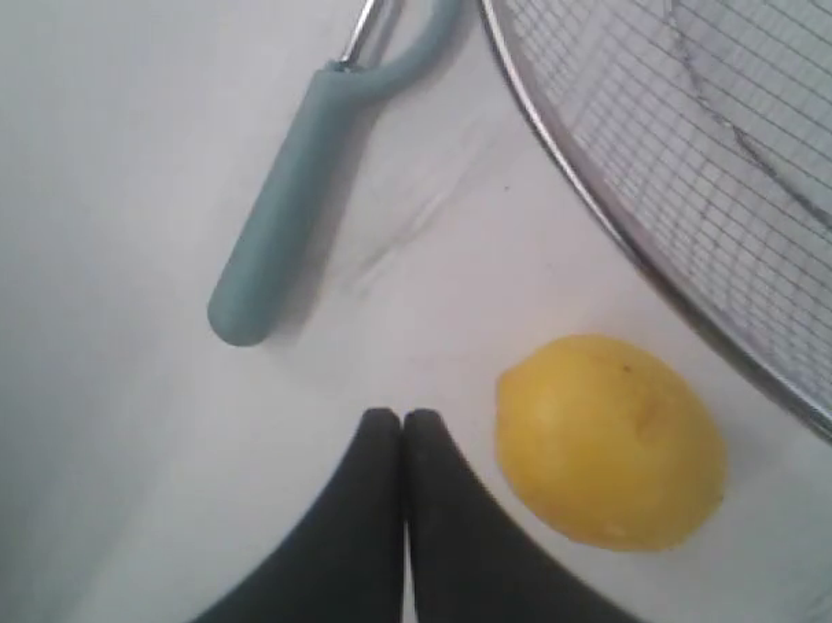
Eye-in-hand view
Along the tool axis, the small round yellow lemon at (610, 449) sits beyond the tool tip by 4.3 centimetres.
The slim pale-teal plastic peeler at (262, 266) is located 12.1 centimetres from the end effector's fingertips.
